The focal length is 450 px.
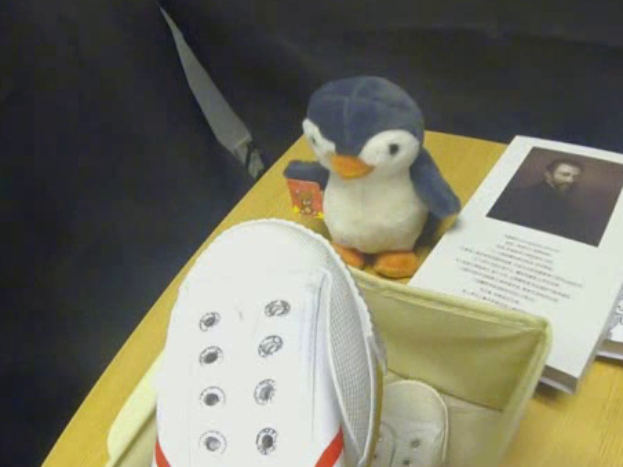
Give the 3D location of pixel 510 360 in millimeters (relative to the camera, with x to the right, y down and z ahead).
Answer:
(117, 80, 236)

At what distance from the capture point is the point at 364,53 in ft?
2.253

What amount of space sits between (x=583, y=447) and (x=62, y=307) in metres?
0.905

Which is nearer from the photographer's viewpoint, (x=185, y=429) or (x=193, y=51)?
(x=185, y=429)

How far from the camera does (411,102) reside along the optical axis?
366 mm

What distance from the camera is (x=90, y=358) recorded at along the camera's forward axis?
86.8 cm

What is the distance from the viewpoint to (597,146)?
0.547m

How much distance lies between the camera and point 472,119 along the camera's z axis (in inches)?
26.01

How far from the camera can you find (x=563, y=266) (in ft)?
1.069

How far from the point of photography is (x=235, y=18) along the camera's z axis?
2.509 feet

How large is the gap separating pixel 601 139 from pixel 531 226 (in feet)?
0.997

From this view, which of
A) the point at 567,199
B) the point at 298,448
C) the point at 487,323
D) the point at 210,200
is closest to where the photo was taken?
the point at 298,448

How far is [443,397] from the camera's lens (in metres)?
0.312

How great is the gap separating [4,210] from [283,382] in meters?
0.804

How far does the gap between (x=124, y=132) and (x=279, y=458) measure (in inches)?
34.44

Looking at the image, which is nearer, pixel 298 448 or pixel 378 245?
pixel 298 448

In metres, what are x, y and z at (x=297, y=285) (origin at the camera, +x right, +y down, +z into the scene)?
(-0.005, 0.020, 0.150)
